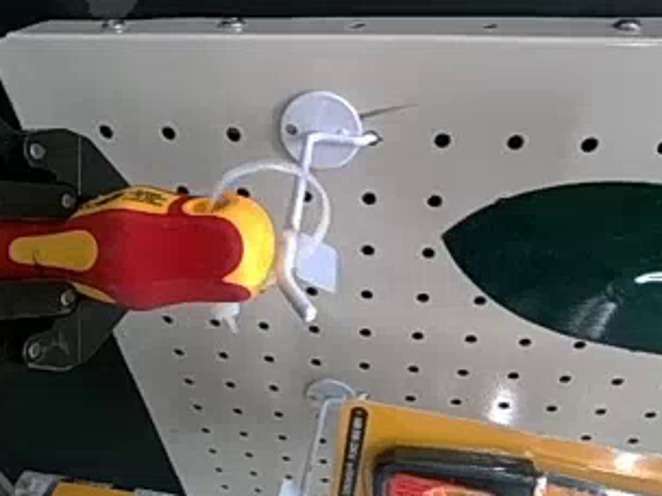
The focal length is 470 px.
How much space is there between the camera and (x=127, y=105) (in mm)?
199

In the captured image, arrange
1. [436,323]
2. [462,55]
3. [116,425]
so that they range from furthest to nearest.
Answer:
[116,425], [436,323], [462,55]

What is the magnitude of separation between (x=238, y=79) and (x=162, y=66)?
1.22 inches

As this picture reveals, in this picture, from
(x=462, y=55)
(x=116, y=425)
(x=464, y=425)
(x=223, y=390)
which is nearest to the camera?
(x=462, y=55)

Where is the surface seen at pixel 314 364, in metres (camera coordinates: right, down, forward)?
(-0.010, 0.071, 0.287)

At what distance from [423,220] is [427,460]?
10.7 centimetres

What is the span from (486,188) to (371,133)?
0.182 feet

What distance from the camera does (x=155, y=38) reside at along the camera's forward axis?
182mm

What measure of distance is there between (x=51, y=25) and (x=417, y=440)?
24.4 cm

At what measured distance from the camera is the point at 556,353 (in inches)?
10.15

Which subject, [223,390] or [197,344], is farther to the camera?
[223,390]

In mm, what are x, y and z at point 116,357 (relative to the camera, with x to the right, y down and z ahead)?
(-164, 84, 361)

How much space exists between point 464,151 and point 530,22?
0.175ft

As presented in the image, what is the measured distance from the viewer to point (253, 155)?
0.206 m

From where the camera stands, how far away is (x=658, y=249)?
0.117 meters

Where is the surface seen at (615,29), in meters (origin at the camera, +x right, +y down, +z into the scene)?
(0.104, -0.081, 0.171)

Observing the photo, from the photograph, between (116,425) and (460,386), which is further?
(116,425)

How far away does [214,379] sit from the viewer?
1.012 ft

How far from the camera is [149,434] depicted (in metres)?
0.425

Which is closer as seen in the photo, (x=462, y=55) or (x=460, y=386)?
(x=462, y=55)

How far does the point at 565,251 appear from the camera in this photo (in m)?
0.126

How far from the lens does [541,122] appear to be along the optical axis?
0.601 ft

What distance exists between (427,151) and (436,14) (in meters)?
0.054
